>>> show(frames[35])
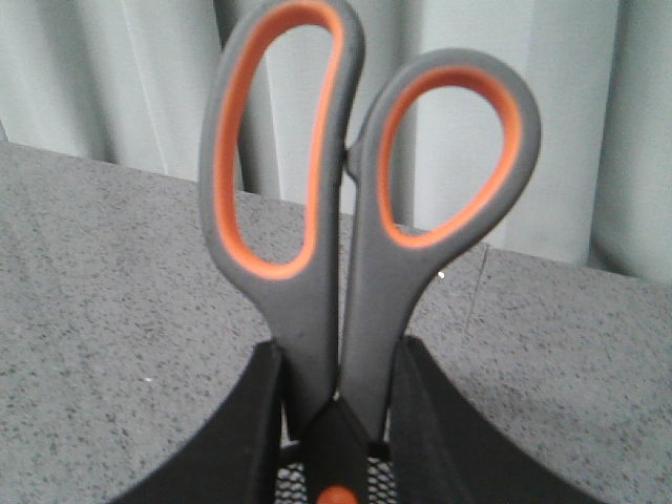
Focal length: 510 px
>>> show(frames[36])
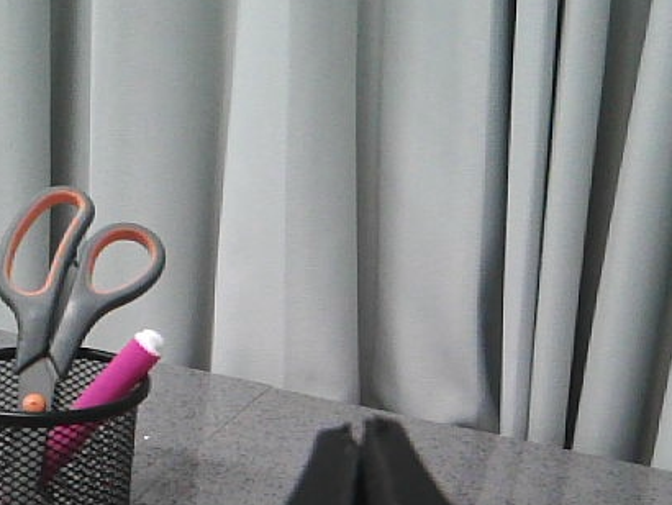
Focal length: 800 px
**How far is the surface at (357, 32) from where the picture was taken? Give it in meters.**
0.629 metres

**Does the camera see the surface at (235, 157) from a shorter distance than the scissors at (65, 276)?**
no

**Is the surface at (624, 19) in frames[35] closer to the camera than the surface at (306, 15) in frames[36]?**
yes

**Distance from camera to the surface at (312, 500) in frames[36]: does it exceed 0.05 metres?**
yes

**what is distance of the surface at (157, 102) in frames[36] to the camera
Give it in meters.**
0.664 metres

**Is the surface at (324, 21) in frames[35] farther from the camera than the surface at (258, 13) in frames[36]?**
no

